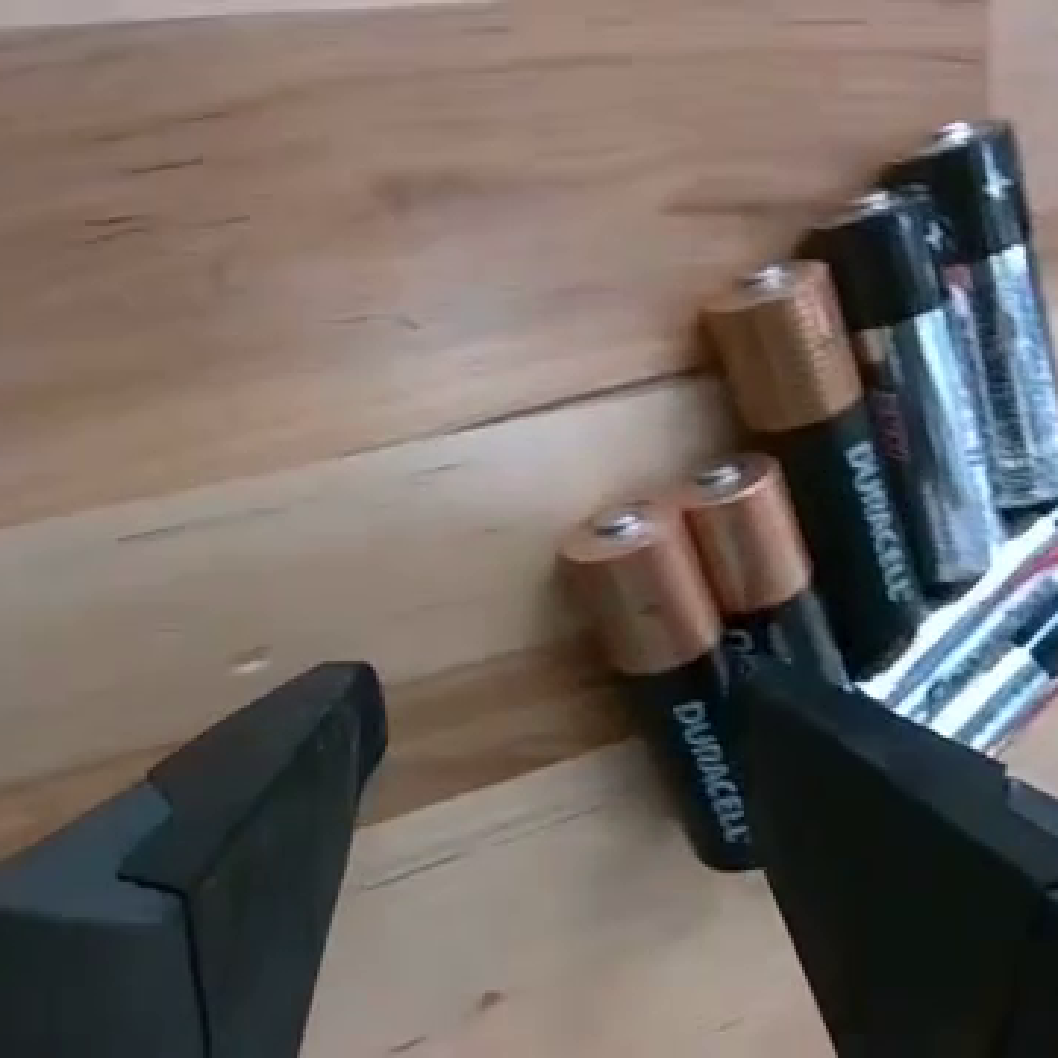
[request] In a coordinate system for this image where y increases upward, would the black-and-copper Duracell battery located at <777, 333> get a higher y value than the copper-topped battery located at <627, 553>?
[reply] Yes
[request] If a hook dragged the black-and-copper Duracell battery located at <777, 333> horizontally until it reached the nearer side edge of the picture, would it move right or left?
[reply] Right
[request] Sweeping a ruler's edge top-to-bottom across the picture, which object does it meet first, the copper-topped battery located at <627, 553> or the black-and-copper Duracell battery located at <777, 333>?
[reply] The black-and-copper Duracell battery
